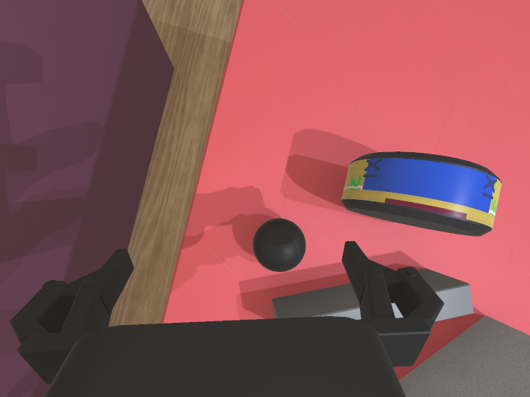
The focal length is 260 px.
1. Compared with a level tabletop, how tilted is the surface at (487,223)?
around 27 degrees
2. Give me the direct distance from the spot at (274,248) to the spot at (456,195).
around 10.2 centimeters
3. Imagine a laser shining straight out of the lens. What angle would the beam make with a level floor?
around 84 degrees
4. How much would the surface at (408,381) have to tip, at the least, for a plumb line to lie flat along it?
around 0 degrees
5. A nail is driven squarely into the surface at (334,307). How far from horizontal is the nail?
around 1 degree
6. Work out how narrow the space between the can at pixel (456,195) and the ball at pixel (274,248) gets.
around 3.4 centimeters
